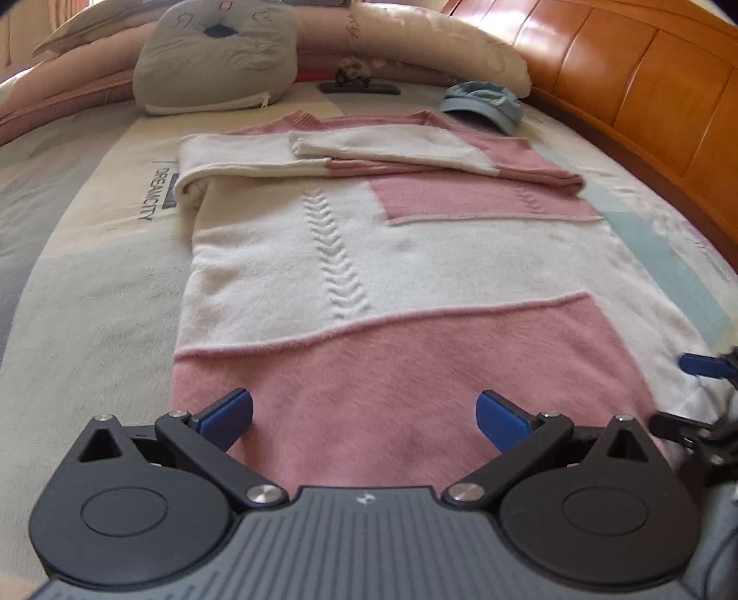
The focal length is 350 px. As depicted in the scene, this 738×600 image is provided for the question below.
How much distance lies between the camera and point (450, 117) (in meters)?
0.531

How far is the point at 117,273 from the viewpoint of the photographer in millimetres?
192

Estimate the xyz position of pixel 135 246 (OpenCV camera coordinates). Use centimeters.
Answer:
(-17.2, -4.8, 21.3)

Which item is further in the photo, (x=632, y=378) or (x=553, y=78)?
(x=553, y=78)

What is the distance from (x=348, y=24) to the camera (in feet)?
1.867

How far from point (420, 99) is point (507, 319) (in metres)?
0.591

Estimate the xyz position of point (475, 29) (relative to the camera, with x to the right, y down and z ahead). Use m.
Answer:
(0.322, -0.818, 0.713)

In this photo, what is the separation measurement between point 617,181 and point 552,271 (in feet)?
1.575

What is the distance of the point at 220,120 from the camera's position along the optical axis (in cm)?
40.7

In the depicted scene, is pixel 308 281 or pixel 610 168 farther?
pixel 610 168

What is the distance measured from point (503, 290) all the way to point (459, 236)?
0.061 metres

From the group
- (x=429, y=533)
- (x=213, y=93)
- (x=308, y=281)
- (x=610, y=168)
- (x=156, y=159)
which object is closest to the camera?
(x=429, y=533)

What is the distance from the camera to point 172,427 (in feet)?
0.271

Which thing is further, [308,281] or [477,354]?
[308,281]

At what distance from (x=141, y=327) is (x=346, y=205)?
179 mm

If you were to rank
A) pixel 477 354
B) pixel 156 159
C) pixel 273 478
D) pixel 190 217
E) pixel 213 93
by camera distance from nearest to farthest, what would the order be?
1. pixel 273 478
2. pixel 477 354
3. pixel 190 217
4. pixel 156 159
5. pixel 213 93

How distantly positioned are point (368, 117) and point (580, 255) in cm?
33.8

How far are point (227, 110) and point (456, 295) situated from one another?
0.472 m

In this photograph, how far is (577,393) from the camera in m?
0.172

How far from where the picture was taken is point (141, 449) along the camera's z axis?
3.15 inches

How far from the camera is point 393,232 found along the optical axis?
25.2cm

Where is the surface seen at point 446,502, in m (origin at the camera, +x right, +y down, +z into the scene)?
(0.016, 0.038, 0.059)

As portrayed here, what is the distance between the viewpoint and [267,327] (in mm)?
178
